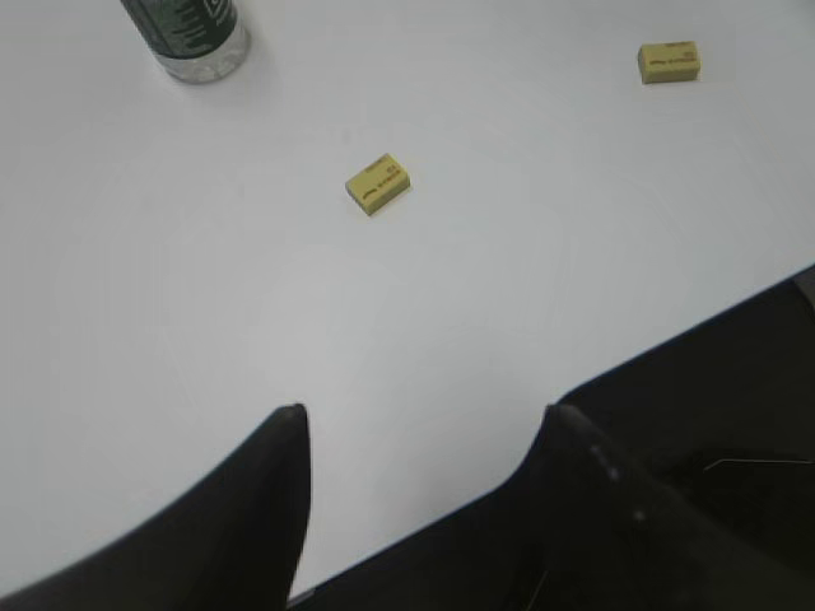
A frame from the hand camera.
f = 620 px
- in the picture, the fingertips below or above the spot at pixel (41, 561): above
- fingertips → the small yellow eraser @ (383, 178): 0.257 m
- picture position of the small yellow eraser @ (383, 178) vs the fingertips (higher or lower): higher
